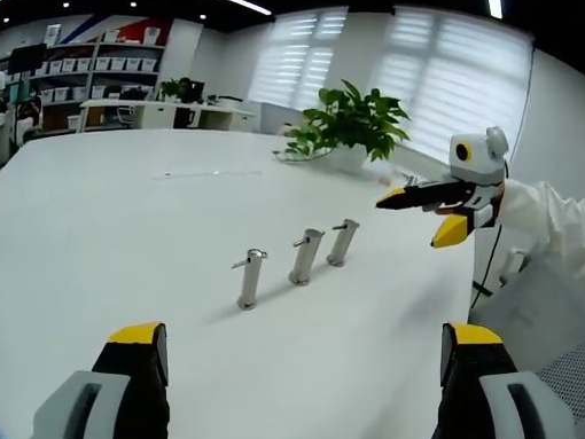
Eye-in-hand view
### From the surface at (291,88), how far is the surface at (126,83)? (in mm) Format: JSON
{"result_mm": 3267}

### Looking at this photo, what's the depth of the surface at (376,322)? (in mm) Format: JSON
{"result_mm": 243}

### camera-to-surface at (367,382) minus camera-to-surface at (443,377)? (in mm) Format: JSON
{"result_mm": 95}

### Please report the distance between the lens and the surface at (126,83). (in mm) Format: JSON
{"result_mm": 3325}

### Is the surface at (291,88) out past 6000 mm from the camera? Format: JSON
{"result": false}

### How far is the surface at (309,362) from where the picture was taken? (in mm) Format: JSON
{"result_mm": 183}

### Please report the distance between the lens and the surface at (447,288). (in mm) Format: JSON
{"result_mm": 339}

